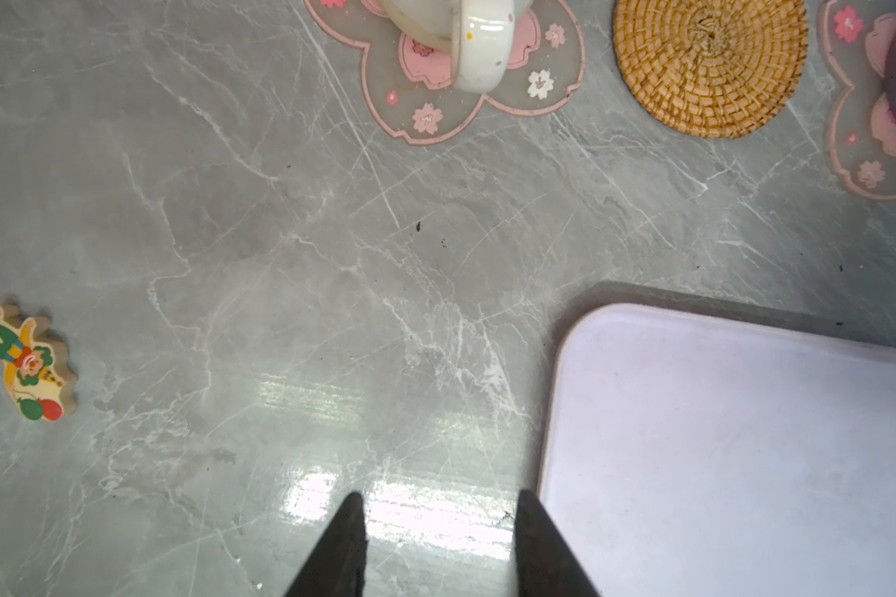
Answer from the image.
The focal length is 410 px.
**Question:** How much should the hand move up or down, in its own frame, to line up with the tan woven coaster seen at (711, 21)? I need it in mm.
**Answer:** For the arm to point straight at the tan woven coaster seen at (711, 21), its up/down shift in the gripper's own frame is 104 mm up.

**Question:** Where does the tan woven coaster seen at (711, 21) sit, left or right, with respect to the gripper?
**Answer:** Right for the tan woven coaster seen at (711, 21).

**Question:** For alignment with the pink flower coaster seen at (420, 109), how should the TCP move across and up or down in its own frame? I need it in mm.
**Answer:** Aligning the claw with the pink flower coaster seen at (420, 109) in the gripper's frame takes 12 mm left and 66 mm up.

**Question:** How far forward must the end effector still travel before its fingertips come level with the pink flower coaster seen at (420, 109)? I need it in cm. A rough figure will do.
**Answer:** I'd say 17 cm.

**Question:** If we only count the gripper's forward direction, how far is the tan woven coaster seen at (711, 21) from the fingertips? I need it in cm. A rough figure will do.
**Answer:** 20 cm or so.

